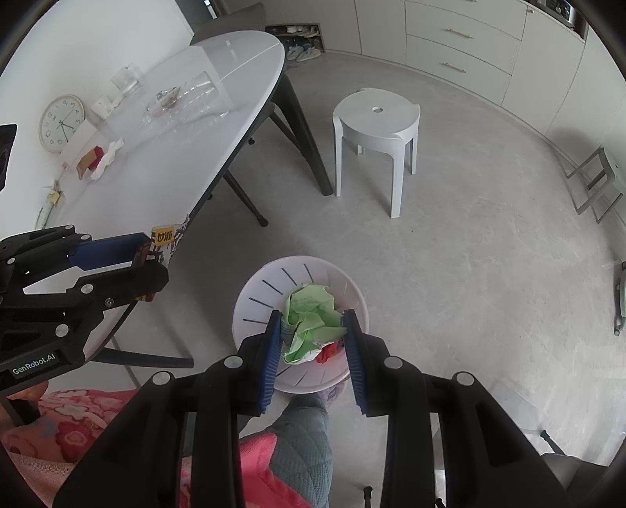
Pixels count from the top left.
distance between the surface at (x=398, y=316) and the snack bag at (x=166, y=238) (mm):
879
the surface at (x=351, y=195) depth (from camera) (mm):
1064
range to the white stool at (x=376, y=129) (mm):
641
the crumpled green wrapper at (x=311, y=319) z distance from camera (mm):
112
